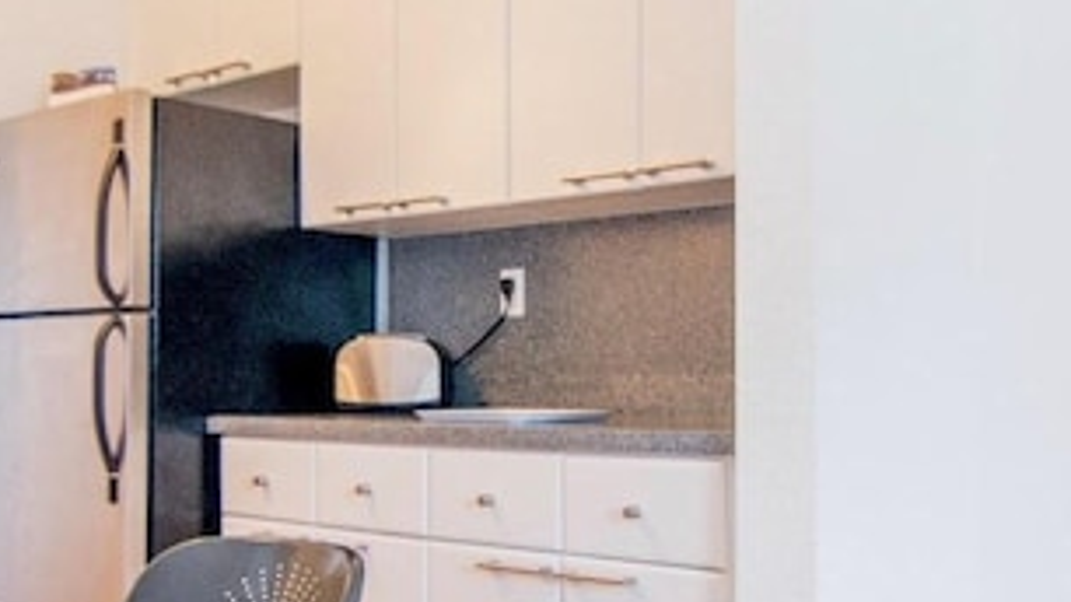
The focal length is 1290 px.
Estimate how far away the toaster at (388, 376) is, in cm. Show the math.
Edges: (333, 371), (443, 371)
Real size ≈ 26.5 cm
Apparent size = 443 - 333 = 110 px
Depth = focal length * real size / apparent size = 1290 * 26.5 / 110 = 310.8 cm
